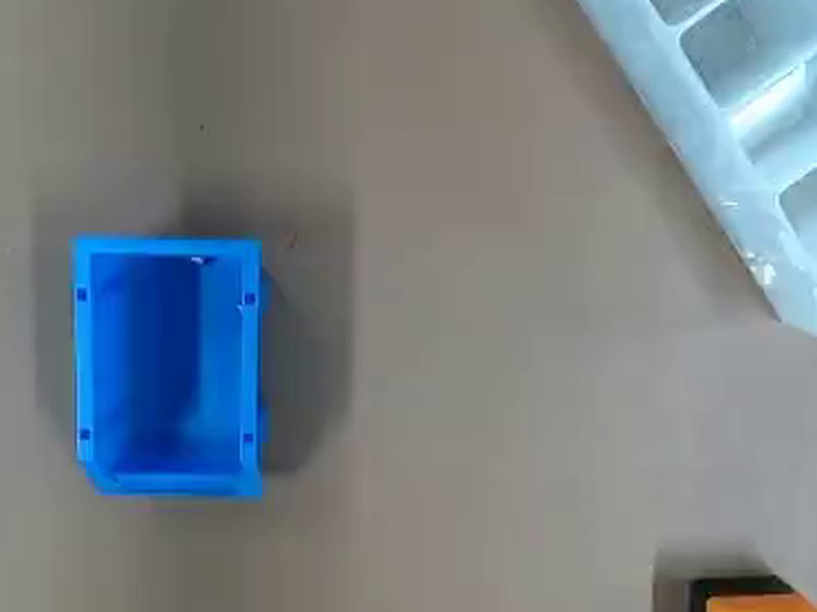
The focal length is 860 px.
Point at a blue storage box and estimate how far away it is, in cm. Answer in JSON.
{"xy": [164, 304], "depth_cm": 59.8}
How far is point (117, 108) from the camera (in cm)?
57.8
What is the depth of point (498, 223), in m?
0.595
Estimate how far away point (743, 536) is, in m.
0.634
